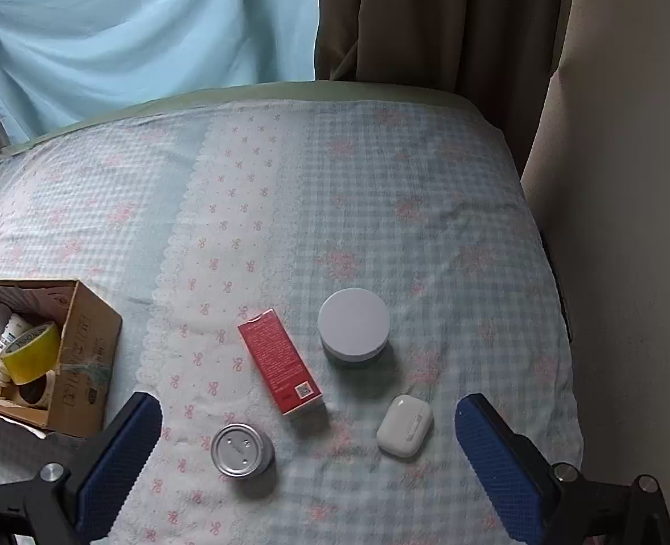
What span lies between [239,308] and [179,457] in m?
0.182

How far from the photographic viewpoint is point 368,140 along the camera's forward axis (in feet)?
1.722

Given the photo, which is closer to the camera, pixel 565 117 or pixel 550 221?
pixel 565 117

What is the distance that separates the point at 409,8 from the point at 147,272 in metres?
0.630

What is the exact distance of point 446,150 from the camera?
515mm

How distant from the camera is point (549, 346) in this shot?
35.4cm

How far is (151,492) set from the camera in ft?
0.908

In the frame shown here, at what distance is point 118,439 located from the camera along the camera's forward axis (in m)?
0.075

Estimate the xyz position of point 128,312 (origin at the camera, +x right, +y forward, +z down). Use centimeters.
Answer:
(-26.4, 39.0, 4.8)

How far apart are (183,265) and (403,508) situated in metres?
0.382

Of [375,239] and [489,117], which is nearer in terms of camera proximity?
[375,239]

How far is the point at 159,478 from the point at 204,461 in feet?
0.189

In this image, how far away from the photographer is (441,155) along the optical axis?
19.99 inches

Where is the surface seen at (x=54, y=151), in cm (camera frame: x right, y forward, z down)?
(-66.0, 60.0, -31.2)

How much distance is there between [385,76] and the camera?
642 millimetres

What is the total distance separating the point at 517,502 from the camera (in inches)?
2.62

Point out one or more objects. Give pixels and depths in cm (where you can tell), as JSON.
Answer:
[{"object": "cardboard box", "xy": [86, 347], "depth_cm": 30.7}, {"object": "yellow tape roll", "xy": [29, 356], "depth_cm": 28.2}, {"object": "red carton", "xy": [280, 361], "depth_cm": 31.8}, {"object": "bed", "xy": [305, 193], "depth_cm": 47.2}, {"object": "white lid", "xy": [354, 324], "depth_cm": 32.1}, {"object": "beige wall", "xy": [647, 193]}]

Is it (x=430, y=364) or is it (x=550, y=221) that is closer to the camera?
(x=430, y=364)
